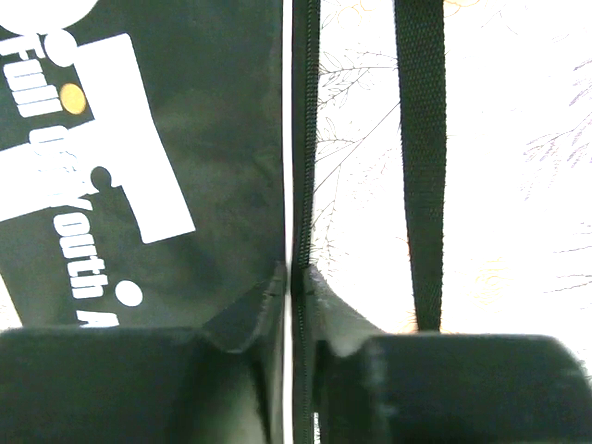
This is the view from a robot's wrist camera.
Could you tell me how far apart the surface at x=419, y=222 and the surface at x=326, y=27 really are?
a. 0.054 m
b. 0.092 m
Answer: b
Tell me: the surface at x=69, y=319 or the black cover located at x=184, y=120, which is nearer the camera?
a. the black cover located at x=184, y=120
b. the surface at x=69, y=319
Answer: a
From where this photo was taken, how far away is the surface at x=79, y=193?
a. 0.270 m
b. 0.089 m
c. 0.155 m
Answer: c
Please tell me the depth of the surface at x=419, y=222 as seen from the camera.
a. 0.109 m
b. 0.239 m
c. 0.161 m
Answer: c
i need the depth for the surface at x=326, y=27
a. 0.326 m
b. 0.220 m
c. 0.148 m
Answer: c
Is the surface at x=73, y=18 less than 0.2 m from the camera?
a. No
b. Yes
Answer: b
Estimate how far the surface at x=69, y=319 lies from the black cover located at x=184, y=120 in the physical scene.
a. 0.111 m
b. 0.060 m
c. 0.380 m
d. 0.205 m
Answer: a
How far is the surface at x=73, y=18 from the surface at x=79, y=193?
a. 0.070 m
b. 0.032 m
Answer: a
